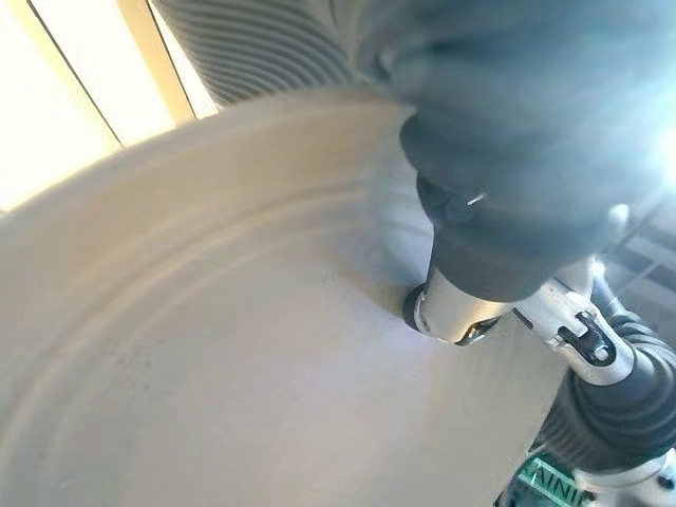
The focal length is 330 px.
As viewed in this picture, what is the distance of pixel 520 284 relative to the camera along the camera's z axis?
0.284 feet

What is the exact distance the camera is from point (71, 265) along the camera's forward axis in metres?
0.083

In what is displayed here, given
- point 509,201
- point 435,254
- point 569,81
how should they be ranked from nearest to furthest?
point 569,81 → point 509,201 → point 435,254

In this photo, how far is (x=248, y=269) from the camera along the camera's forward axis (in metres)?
0.115

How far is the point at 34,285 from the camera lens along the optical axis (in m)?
0.080

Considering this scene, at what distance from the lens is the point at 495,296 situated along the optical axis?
91mm

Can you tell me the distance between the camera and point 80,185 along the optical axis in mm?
75

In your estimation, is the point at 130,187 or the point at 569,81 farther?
the point at 130,187

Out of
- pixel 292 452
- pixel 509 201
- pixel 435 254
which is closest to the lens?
pixel 509 201

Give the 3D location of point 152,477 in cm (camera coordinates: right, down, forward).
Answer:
(-6.9, 7.4, 11.9)

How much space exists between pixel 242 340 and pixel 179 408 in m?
0.032

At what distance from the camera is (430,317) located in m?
0.116

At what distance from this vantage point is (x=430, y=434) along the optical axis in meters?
0.151

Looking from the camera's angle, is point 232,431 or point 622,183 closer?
point 622,183

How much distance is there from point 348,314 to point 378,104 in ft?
0.246

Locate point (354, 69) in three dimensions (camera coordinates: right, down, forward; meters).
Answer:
(0.002, -0.040, 0.065)

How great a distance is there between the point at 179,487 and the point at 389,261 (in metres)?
0.115

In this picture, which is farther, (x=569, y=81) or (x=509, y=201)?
(x=509, y=201)

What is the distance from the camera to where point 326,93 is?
0.278ft

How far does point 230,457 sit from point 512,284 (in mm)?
120

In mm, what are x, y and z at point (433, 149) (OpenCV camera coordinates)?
(18, -26, 69)

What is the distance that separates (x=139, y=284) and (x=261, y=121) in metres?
0.058

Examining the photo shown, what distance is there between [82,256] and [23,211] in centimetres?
1.5
